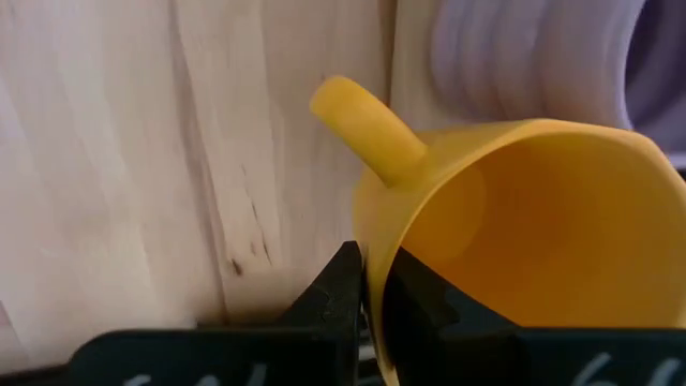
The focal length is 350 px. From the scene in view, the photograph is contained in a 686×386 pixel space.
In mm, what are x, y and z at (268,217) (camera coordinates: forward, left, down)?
(251, 51, 16)

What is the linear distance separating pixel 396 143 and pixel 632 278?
0.285ft

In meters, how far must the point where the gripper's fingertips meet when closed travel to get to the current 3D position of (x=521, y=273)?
0.064

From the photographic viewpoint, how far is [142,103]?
0.673ft

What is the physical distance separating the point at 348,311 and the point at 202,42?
0.637 feet

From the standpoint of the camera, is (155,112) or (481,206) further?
(155,112)

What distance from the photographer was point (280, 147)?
23.5cm

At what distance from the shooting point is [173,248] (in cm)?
24.2

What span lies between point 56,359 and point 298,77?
0.265 meters

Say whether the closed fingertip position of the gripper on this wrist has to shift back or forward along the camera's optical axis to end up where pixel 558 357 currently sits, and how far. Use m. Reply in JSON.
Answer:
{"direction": "back", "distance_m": 0.073}

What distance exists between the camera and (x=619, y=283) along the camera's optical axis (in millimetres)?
110

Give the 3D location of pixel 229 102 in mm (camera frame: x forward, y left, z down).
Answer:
(217, 69, -58)

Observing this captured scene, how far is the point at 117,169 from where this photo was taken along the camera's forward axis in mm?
215

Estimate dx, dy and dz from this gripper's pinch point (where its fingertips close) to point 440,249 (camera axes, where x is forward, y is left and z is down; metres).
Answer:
(0.039, -0.032, 0.004)

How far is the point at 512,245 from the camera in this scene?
5.41 inches

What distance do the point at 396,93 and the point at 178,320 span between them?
23.1 centimetres

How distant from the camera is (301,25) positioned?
21.1cm

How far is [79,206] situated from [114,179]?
0.028m

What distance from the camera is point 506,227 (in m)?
0.140

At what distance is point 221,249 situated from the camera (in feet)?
0.824

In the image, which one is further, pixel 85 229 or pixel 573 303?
pixel 85 229

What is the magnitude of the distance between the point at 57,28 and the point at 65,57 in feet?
0.046

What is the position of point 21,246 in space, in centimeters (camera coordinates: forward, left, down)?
(21.7, 20.0, 3.2)

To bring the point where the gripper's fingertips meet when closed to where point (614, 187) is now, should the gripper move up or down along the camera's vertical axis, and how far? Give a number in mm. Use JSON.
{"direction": "up", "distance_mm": 21}

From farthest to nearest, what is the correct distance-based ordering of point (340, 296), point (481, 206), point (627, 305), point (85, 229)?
point (85, 229)
point (481, 206)
point (627, 305)
point (340, 296)

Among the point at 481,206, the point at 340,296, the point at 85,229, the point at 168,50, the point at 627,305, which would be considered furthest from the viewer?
the point at 85,229

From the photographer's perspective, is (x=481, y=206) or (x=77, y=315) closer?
(x=481, y=206)
